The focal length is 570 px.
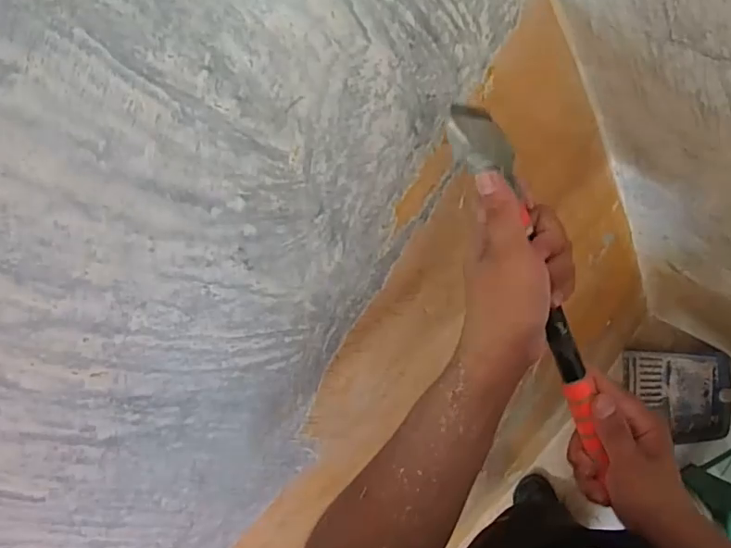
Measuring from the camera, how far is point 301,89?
0.275 m

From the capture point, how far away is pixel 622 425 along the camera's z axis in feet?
1.232

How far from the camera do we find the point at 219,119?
0.838 feet

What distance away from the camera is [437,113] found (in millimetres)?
353

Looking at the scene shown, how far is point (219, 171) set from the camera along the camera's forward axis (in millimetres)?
273

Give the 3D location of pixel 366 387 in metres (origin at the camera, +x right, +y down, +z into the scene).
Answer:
(0.000, 0.104, 0.517)

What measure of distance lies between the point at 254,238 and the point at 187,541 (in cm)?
30.7

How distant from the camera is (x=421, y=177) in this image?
0.385 metres

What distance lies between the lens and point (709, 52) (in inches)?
10.91

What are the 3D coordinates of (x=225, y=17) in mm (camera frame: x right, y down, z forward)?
(-63, -108, 223)

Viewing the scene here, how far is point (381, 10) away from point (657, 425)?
0.344 m

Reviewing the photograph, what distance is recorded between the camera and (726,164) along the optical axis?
0.394 meters

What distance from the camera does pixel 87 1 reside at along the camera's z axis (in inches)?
7.05

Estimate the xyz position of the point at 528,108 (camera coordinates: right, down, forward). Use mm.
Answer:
(127, -130, 422)
